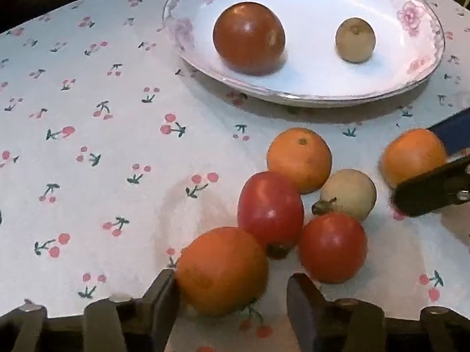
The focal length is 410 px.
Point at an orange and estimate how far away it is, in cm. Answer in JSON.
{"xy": [222, 270], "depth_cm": 14.2}
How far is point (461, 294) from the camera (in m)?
0.158
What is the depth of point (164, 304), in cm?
12.6
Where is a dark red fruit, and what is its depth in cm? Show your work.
Location: (247, 38)
Opposite edges: (212, 39), (285, 39)
Span in pixels = 285 − 212 = 73 px
Actual span ≈ 4.1 cm
Depth = focal length × actual span / span in pixels = 410 × 4.1 / 73 = 23.0 cm
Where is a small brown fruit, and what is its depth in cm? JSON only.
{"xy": [355, 40], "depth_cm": 23.2}
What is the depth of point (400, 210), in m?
0.187
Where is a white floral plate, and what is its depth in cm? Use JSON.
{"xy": [424, 63], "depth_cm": 21.6}
